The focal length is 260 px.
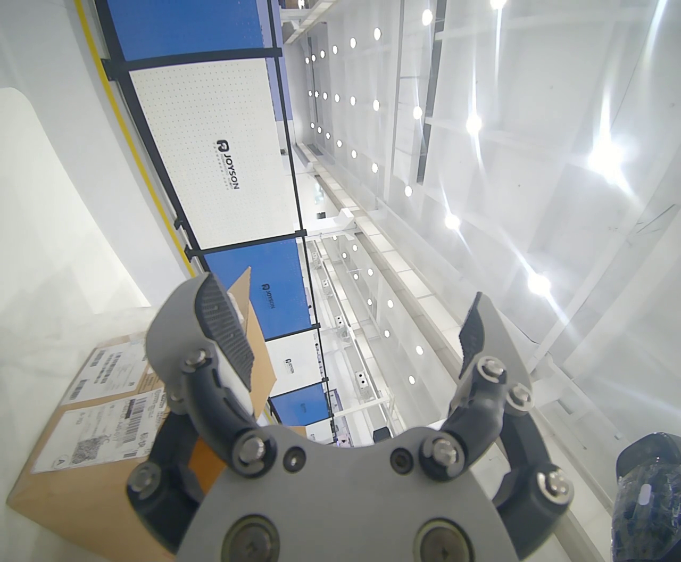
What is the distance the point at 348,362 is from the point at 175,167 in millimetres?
6354

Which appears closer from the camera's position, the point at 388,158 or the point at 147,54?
the point at 147,54

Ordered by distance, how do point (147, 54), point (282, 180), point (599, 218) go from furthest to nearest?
point (599, 218)
point (282, 180)
point (147, 54)

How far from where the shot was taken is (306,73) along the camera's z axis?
886.7cm

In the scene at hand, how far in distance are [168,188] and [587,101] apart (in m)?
5.02

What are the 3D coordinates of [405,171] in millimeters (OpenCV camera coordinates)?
(1632, -3106, 7120)

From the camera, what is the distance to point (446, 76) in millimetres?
5052

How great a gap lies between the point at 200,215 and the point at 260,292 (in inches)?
43.32

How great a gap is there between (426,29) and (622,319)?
6563mm

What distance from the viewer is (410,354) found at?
709.8 centimetres

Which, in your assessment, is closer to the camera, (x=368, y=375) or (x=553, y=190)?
(x=553, y=190)

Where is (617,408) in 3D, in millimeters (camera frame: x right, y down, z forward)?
(3790, 1790, 3197)

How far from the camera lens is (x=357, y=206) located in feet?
30.97

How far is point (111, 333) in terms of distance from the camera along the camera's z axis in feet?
1.32

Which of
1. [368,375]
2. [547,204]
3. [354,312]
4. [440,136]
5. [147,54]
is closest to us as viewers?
[147,54]

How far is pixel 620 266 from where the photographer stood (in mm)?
3030

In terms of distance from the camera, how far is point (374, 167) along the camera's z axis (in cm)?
834.7

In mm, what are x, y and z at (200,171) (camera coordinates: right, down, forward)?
(-1235, -923, 2082)

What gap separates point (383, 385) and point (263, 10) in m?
7.32

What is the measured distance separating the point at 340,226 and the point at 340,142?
3442 millimetres

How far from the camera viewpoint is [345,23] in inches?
288.57

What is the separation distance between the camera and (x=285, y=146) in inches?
86.42

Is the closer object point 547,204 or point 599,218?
point 599,218
